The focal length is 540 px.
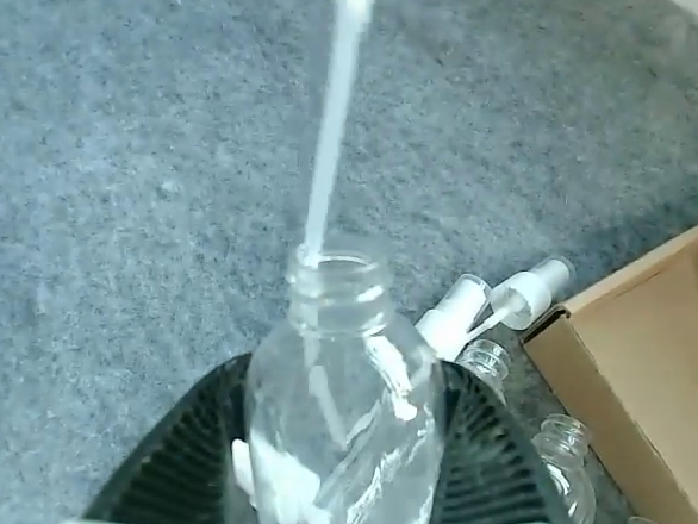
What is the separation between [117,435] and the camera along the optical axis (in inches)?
8.22

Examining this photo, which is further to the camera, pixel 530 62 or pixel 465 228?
pixel 530 62

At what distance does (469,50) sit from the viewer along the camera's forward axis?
337 millimetres

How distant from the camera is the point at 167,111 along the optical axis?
11.16 inches

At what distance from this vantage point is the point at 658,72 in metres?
0.353

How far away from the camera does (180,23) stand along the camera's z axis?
1.030ft

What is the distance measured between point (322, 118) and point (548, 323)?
160 millimetres

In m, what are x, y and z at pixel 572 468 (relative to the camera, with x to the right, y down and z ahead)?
(0.088, 0.081, 0.209)

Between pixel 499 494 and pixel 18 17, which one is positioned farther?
pixel 18 17

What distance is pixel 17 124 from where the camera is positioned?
0.267m

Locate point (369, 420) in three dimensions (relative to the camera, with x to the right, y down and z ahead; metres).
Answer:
(0.004, 0.032, 0.106)

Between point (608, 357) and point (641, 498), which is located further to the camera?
point (608, 357)

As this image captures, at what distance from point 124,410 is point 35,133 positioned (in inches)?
5.76

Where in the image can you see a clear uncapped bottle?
(342,401)

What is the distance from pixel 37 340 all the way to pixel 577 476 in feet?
0.733

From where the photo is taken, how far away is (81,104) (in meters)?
0.278

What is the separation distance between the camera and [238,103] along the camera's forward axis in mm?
293

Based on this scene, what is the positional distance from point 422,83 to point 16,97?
21.6 centimetres
